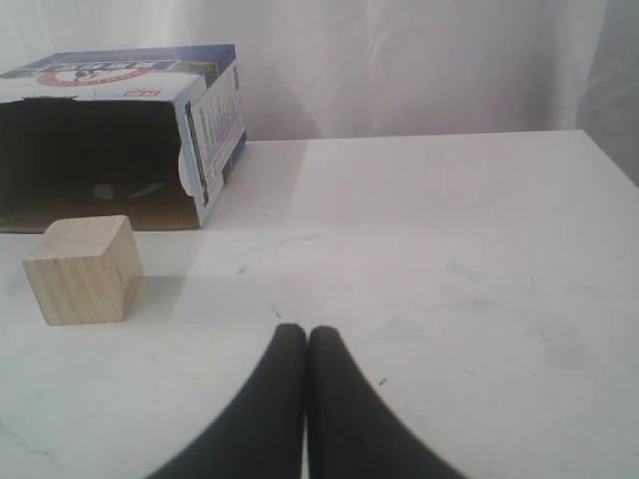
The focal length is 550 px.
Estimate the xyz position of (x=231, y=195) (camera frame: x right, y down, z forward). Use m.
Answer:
(-0.104, -0.052, 0.638)

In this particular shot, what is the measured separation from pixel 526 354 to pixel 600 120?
50.3cm

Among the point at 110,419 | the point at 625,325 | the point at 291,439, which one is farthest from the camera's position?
the point at 625,325

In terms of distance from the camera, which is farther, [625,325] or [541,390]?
[625,325]

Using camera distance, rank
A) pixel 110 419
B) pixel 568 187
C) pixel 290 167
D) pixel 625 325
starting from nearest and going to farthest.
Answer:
pixel 110 419
pixel 625 325
pixel 568 187
pixel 290 167

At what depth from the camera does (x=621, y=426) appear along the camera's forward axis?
1.083ft

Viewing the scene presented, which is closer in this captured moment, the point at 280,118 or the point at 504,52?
the point at 504,52

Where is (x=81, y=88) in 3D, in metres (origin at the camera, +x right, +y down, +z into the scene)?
(-0.246, -0.157, 0.558)

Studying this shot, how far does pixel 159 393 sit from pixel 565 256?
351 mm

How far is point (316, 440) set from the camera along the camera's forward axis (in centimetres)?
8.9

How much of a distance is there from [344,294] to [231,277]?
0.106 metres

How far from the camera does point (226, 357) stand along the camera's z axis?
1.318 ft

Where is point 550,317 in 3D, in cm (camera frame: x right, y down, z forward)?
(17.2, 5.8, 41.6)

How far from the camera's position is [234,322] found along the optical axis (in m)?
0.436

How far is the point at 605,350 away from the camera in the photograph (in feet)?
1.259

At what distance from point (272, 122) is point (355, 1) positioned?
0.670ft

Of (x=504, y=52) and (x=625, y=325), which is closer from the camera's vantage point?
(x=625, y=325)

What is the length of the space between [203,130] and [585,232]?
388mm

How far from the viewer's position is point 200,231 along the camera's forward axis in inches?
22.39

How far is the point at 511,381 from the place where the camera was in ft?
1.196

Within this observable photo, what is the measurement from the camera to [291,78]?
0.760 m

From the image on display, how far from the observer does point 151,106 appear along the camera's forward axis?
20.07 inches

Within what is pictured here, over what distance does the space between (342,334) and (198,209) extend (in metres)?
0.227
